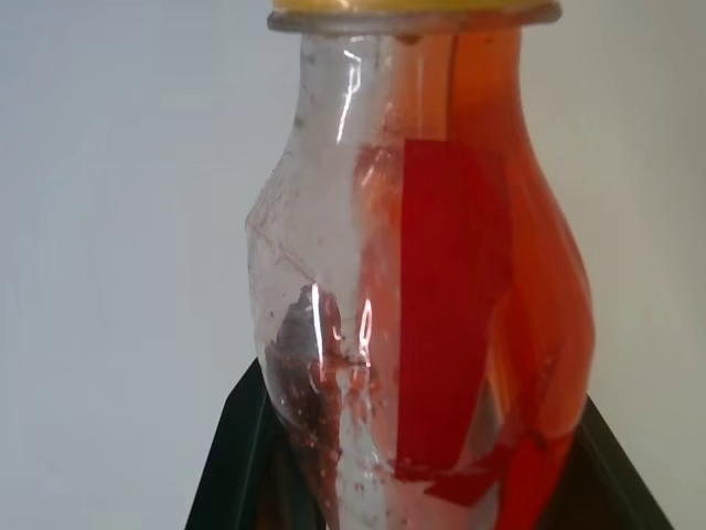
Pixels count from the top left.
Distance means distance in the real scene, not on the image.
What is the Euclidean distance between pixel (249, 449) and pixel (287, 437)?
1.0 cm
Depth estimate for pixel (250, 369), please.
A: 11.1 cm B: 7.1 cm
B: 7.1 cm
Looking at this photo, what's the depth of pixel (231, 437)?
A: 13.5 cm B: 6.3 cm C: 1.4 cm D: 2.9 cm
B: 6.3 cm
What's the range from the camera to pixel (614, 495)?
A: 9.4 cm B: 6.1 cm
B: 6.1 cm
the depth at pixel (282, 424)?
A: 4.0 cm B: 12.3 cm C: 7.0 cm
C: 7.0 cm
camera to pixel (249, 449) distance pls
A: 4.0 cm B: 6.1 cm
B: 6.1 cm
If I drew a straight line from pixel (250, 369) to pixel (231, 437), how long would it be?
1.2 cm
What's the z-distance of pixel (287, 437) from the camera?
A: 22.7 cm B: 7.0 cm C: 3.9 cm D: 12.6 cm
B: 7.0 cm
